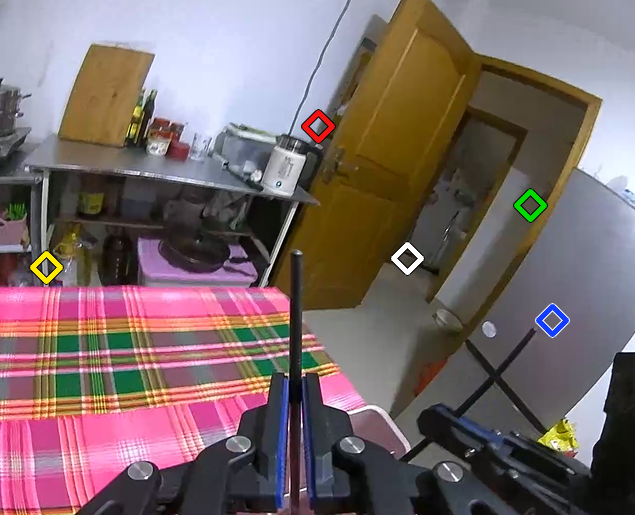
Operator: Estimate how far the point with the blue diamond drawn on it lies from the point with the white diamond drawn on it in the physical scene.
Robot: 2.87 m
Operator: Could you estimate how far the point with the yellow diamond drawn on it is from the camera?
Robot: 0.86 m
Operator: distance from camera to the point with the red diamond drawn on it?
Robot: 1.71 m
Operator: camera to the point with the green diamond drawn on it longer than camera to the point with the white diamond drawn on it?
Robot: no
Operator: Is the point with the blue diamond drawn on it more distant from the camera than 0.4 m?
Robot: yes
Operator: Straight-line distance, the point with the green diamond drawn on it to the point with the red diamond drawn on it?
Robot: 1.97 m
